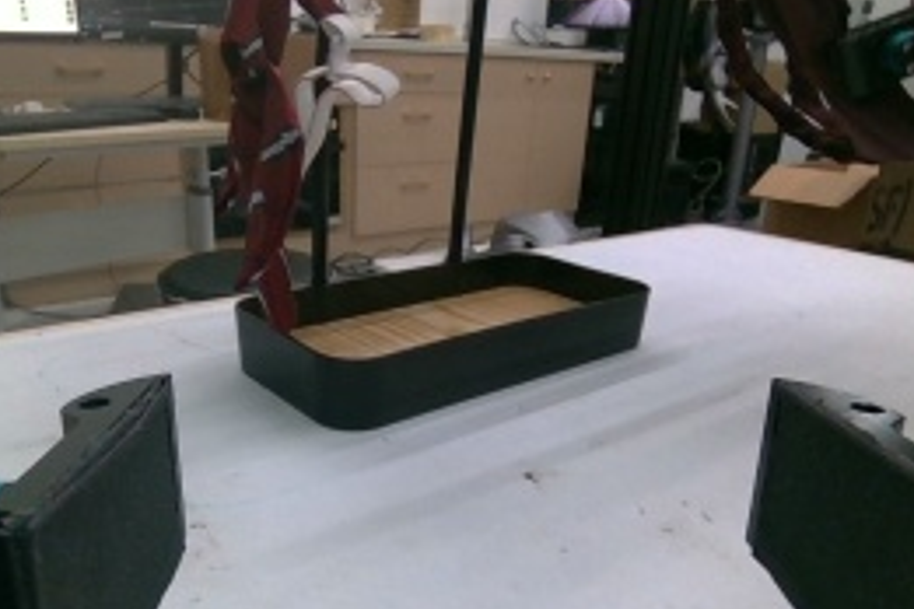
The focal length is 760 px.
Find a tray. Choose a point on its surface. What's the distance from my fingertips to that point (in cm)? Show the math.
Where the fingertips would meet: at (462, 427), depth ≈ 11.2 cm
Tray: at (411, 313), depth ≈ 39.9 cm
Forward = object depth − fingertip depth = 39.9 − 11.2 = 28.7 cm
Right of the fingertips ≈ 0.1 cm
Down from the fingertips ≈ -4.3 cm
Total distance = √(forward² + right² + down²) = √(28.7² + 0.1² + (-4.3)²) = 29.0 cm
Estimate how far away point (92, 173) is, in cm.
227.9
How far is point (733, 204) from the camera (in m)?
3.485
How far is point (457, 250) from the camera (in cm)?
42.4
